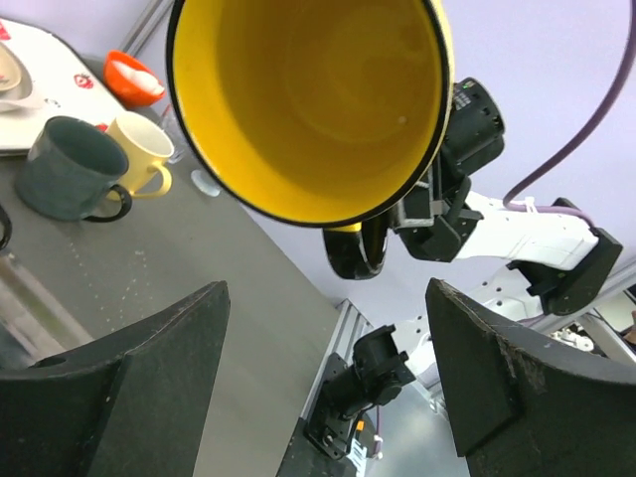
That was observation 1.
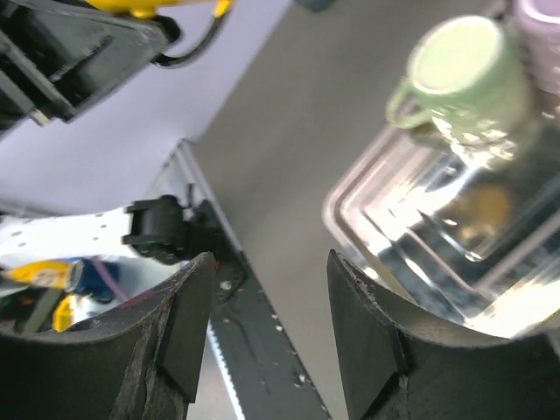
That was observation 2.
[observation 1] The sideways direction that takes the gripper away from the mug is right.
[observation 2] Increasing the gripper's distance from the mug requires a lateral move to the left.
